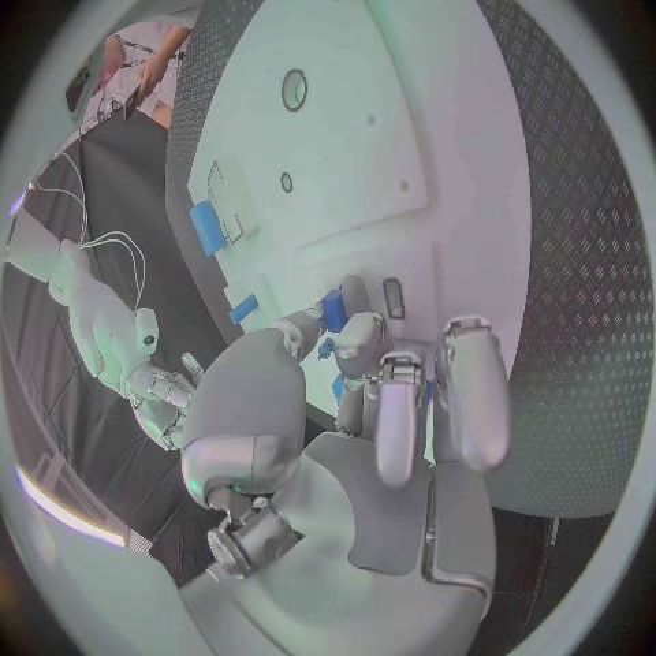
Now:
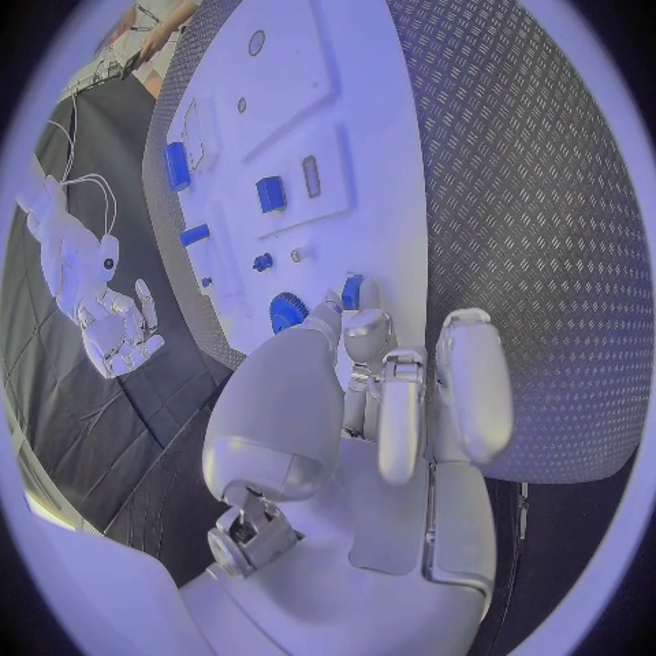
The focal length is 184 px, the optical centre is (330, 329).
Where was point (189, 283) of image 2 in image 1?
[232, 324]
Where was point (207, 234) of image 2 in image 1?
[255, 305]
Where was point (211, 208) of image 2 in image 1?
[257, 281]
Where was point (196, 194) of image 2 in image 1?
[234, 257]
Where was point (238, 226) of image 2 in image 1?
[294, 306]
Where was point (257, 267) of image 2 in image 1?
[323, 357]
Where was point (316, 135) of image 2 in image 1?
[404, 256]
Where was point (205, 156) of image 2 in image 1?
[244, 232]
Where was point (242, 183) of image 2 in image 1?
[297, 270]
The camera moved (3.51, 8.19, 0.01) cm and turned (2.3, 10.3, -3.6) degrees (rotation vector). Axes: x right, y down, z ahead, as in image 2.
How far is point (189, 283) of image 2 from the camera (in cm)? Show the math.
Same point in image 1: (232, 324)
Lens distortion: too large to triangulate
Estimated depth ~ 38.1 cm
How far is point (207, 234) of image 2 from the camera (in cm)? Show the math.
Same point in image 1: (255, 305)
Lens distortion: too large to triangulate
Estimated depth ~ 20.5 cm
